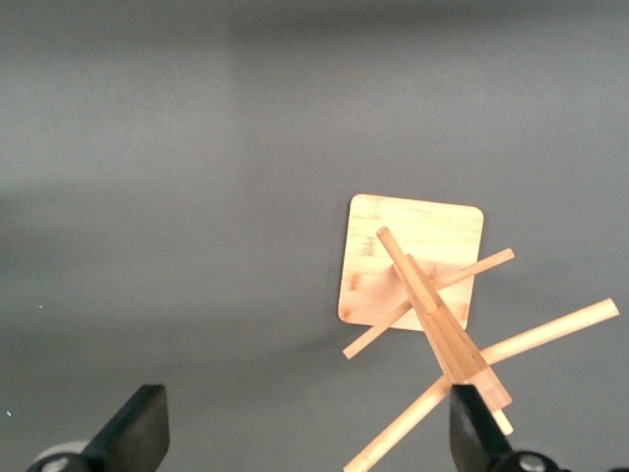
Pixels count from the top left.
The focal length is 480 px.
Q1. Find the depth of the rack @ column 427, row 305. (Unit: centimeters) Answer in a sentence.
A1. The range from the camera to the rack @ column 427, row 305 is 36.8 cm.

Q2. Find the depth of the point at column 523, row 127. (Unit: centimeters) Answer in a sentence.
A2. The range from the camera to the point at column 523, row 127 is 56.5 cm.

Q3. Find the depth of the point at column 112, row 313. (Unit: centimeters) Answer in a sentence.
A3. The range from the camera to the point at column 112, row 313 is 62.7 cm.

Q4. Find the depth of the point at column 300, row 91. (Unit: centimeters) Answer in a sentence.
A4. The range from the camera to the point at column 300, row 91 is 57.3 cm.

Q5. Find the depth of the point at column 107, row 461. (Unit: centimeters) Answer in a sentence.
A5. The range from the camera to the point at column 107, row 461 is 11.7 cm.

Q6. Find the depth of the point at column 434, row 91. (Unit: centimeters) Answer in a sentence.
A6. The range from the camera to the point at column 434, row 91 is 56.5 cm.

